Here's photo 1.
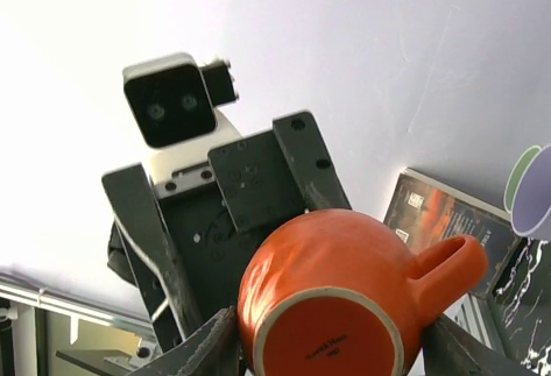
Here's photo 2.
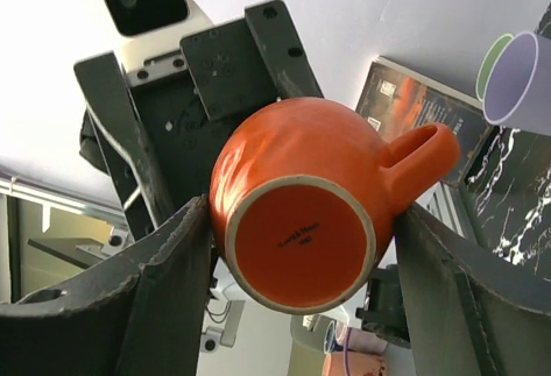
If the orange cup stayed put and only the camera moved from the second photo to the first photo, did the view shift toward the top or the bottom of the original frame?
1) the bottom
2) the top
2
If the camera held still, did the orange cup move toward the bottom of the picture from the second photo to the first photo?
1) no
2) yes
2
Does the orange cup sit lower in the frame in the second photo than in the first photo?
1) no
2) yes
1
